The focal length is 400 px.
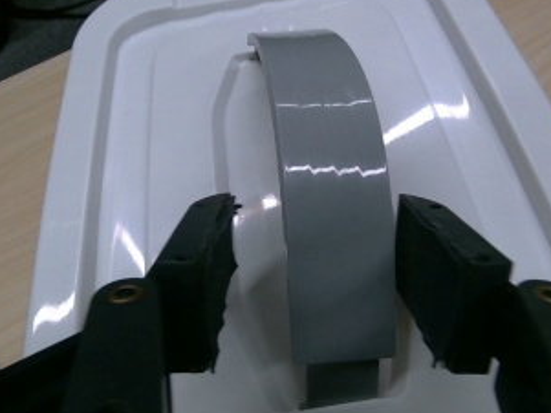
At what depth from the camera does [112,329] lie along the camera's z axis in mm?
59

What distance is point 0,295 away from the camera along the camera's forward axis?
10.66 inches

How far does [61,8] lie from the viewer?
1.476 metres

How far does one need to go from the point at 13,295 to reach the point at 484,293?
296 millimetres

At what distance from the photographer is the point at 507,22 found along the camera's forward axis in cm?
32.2

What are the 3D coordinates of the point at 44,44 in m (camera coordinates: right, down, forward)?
(-0.811, -0.570, 1.400)

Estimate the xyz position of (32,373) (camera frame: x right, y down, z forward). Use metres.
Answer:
(-0.037, 0.025, 0.060)

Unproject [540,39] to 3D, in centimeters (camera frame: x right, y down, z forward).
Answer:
(21.1, -13.3, 31.0)

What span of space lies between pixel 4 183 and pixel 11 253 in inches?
2.52

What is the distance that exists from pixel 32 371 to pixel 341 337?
6.2 cm

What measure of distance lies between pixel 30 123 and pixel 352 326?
1.146 feet

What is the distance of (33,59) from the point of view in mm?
1375

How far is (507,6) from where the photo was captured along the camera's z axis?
330 mm

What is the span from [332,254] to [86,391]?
0.193ft

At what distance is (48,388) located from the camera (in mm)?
61

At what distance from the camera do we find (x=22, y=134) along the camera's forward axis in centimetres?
33.5

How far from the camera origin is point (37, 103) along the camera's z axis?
350mm
